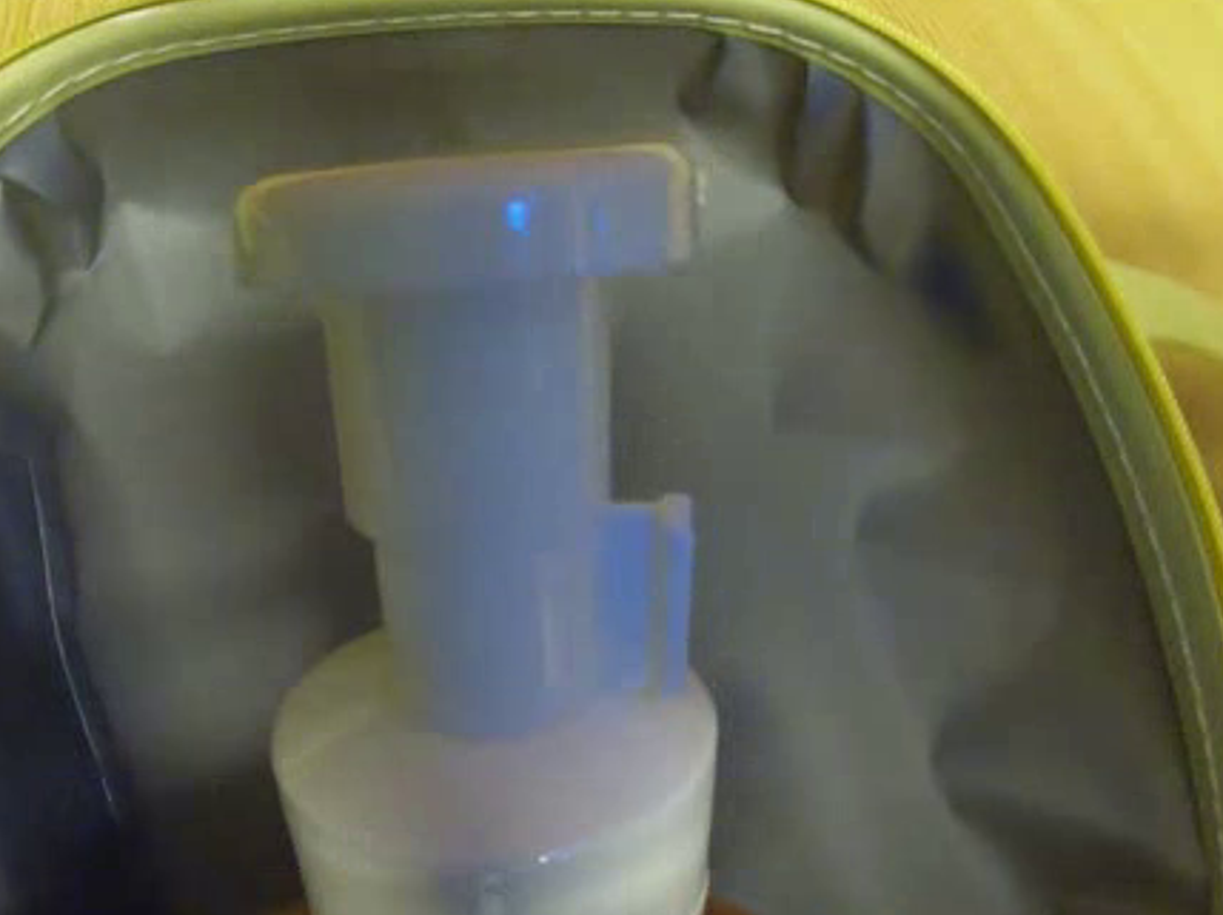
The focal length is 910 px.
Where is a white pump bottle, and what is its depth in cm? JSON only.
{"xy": [497, 736], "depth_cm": 9.2}
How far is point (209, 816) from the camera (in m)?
0.165
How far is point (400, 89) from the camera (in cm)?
17.3
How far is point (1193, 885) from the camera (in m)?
0.138
